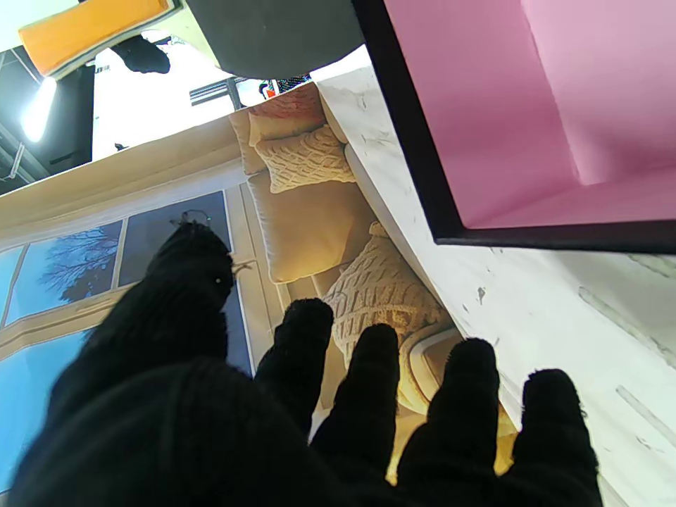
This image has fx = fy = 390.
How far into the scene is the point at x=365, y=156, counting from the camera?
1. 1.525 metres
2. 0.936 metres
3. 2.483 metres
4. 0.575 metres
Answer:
4. 0.575 metres
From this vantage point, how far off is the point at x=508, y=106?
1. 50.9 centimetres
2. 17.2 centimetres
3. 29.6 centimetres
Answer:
2. 17.2 centimetres
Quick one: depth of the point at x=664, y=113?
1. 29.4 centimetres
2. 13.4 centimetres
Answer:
2. 13.4 centimetres
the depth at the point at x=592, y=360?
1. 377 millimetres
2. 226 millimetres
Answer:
2. 226 millimetres
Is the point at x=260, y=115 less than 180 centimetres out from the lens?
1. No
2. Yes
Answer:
2. Yes
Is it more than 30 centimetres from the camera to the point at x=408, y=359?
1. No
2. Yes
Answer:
2. Yes
